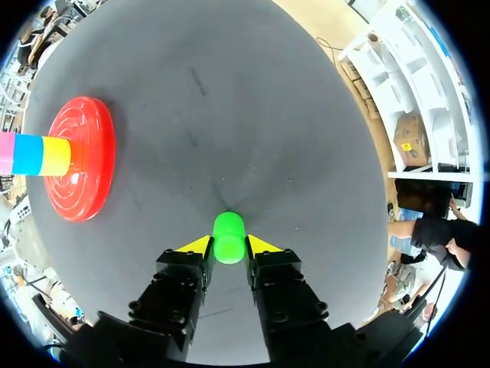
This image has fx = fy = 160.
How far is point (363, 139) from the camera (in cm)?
15.7
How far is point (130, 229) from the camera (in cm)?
14.8
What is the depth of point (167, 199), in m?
0.149
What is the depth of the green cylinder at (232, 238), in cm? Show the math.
True size ~ 2.0 cm
Opposite edges: (213, 238), (245, 238)
Apparent size = 245 - 213 = 32 px
Depth = focal length * true size / apparent size = 160 * 2.0 / 32 = 10.0 cm
